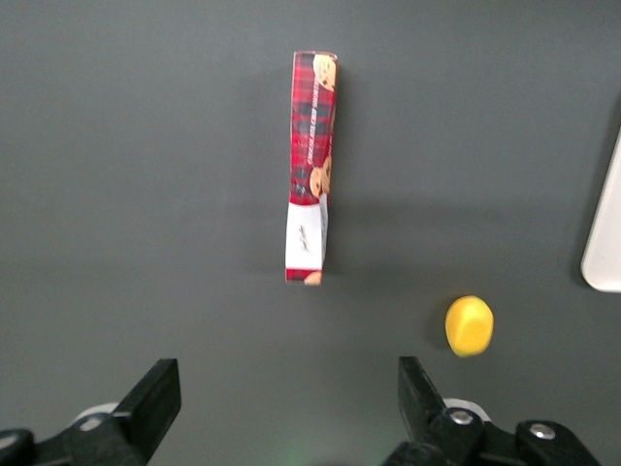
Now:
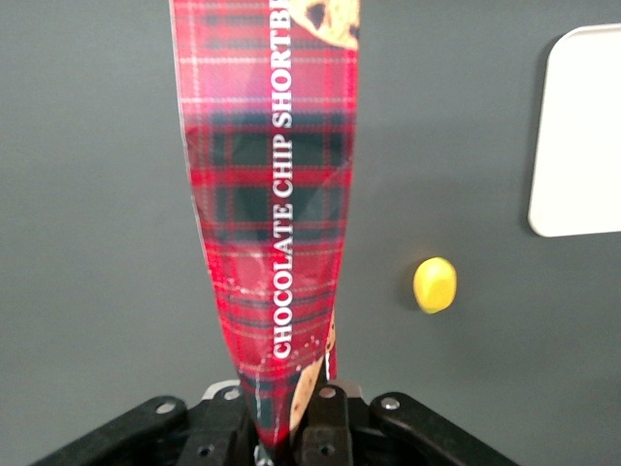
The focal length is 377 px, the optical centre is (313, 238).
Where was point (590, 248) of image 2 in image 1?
out of view
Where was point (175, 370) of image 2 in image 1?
hidden
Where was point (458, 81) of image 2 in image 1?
[526, 110]
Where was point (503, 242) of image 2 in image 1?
[549, 289]
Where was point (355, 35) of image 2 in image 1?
moved
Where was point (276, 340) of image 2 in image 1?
moved
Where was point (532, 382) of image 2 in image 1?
hidden
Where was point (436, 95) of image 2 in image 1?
[499, 123]
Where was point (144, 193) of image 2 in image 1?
[174, 188]
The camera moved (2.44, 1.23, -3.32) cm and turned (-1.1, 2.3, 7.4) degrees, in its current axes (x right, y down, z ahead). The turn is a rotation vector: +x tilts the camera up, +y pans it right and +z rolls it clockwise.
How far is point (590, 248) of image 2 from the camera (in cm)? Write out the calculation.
Same point in image 1: out of view, so can't triangulate
Estimated depth ≈ 55.2 cm
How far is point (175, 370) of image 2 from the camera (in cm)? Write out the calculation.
Same point in image 1: hidden, so can't triangulate
Estimated depth ≈ 59.9 cm
